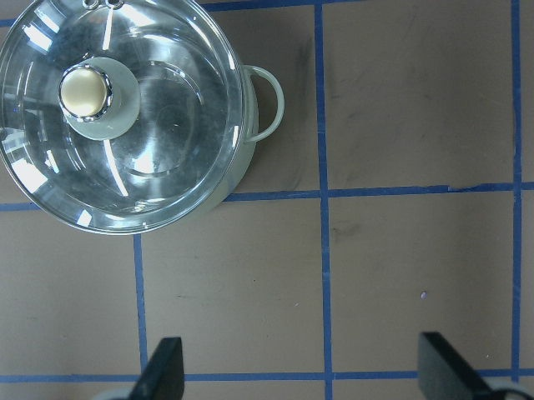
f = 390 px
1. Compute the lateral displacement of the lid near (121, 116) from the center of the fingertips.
left by 135 mm
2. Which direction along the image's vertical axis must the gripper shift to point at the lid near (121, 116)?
up
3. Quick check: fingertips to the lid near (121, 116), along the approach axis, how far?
172 mm
